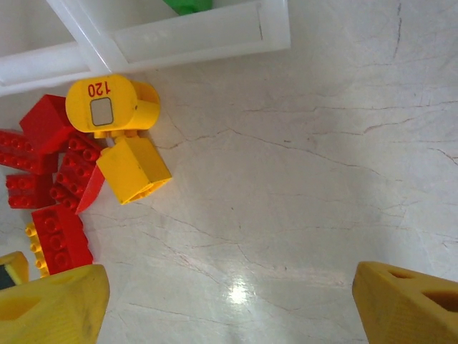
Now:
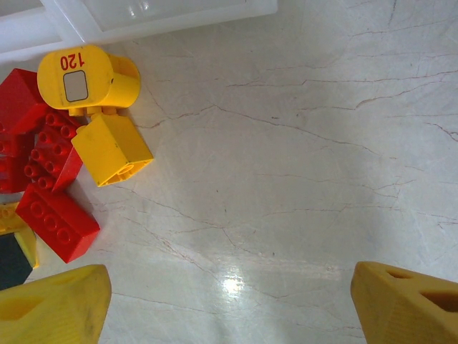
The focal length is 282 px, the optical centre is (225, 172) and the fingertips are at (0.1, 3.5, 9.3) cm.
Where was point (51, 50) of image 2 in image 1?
[79, 78]
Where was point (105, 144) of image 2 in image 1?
[129, 165]
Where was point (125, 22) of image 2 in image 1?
[150, 55]
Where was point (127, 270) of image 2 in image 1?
[145, 282]
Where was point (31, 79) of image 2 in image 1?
[59, 104]
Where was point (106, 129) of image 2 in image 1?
[130, 151]
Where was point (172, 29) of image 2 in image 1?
[192, 61]
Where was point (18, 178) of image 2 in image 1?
[42, 195]
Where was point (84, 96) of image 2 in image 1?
[109, 121]
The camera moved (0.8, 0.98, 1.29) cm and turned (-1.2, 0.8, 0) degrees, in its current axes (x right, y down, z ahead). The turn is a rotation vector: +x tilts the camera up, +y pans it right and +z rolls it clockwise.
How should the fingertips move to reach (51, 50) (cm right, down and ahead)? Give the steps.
Same point in image 1: (79, 78)
Lens distortion: small
With the camera's turn undone = (79, 78) rotated by (1.2, -0.8, 0) degrees = (73, 71)
Parallax in x = 73 - 51 = 22 px
Pixels from centre = 73 - 225 = -152 px
Depth = (focal length * move right - pixels from centre * move ahead) / parallax = (282 * 0.8 - (-152) * 1.29) / 22 = (225.6 - (-196.08)) / 22 = 421.68 / 22 = 19.2 cm
Right of the camera: about -12.0 cm
Down from the camera: about -8.4 cm
From the fingertips = (right, down, depth) - fingertips = (-12.0, -8.4, 19.2) - (0.1, 3.5, 9.3) = (-12.1, -11.9, 9.9) cm
Between the fingers? no
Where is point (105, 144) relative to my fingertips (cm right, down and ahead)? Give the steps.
Same point in image 1: (129, 165)
Lens distortion: small
With the camera's turn undone = (129, 165) rotated by (1.2, -0.8, 0) degrees = (125, 159)
Parallax in x = 125 - 105 = 20 px
Pixels from centre = 125 - 225 = -100 px
Depth = (focal length * move right - pixels from centre * move ahead) / parallax = (282 * 0.8 - (-100) * 1.29) / 20 = (225.6 - (-129)) / 20 = 354.6 / 20 = 17.7 cm
Right of the camera = (x - centre x) * depth / focal length = (105 - 225) * 17.7 / 282 = -7.5 cm
Down from the camera = (y - centre y) * depth / focal length = (144 - 172) * 17.7 / 282 = -1.8 cm
From the fingertips = (right, down, depth) - fingertips = (-7.5, -1.8, 17.7) - (0.1, 3.5, 9.3) = (-7.6, -5.3, 8.4) cm
Between the fingers? no
